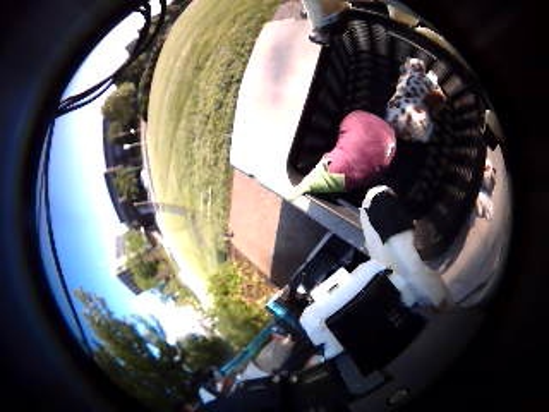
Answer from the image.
### Measure the straight-line distance from the point at [301, 148] to the point at [241, 205]. Give it in cm.
137.3

### Could you tell me how far apart the point at [311, 151] and the point at [283, 256] really are? Give it in cm.
131.0

### I'd like to know the distance between the point at [309, 241] and the point at [361, 172]. Give it in cm.
100.0

